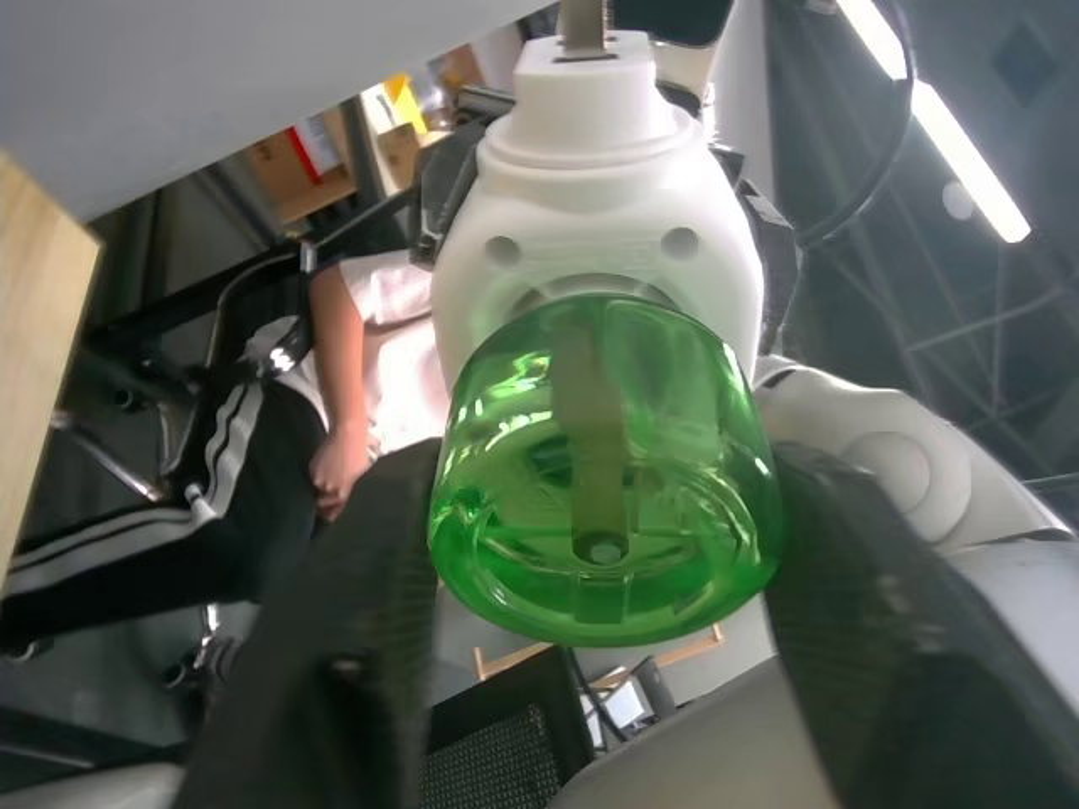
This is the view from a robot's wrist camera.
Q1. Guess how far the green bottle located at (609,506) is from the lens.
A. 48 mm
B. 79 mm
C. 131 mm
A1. B. 79 mm

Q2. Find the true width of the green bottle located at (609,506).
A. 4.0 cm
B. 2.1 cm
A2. A. 4.0 cm

